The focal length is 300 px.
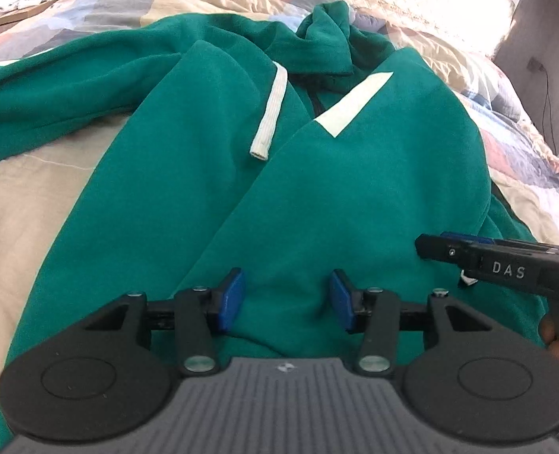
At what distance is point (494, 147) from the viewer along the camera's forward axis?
20.44 inches

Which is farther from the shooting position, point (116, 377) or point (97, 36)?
point (97, 36)

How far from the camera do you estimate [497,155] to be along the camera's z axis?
1.612ft

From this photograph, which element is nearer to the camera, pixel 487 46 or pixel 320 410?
pixel 320 410

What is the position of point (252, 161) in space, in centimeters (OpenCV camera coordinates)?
(-2.0, -4.7, 21.3)

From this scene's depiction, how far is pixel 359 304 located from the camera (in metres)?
0.102

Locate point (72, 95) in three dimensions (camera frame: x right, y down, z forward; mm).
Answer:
(-184, -112, 197)

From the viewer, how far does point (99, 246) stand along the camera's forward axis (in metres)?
0.149

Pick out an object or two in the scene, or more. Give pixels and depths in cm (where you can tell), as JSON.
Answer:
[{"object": "cable", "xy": [548, 98]}, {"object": "patchwork quilt", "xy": [533, 164], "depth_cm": 55.1}, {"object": "beige sheet", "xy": [19, 204]}, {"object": "large green hoodie", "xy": [327, 179], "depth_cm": 19.7}]

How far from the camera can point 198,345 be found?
69 mm

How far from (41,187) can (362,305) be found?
0.783ft

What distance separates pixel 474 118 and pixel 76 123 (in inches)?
31.14

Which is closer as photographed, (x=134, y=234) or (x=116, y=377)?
(x=116, y=377)

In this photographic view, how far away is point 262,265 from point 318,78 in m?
0.291

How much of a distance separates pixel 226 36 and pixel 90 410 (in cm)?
36.7

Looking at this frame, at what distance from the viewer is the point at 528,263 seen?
0.122 m

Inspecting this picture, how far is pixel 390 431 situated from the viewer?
1.66 inches

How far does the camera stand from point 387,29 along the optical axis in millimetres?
661
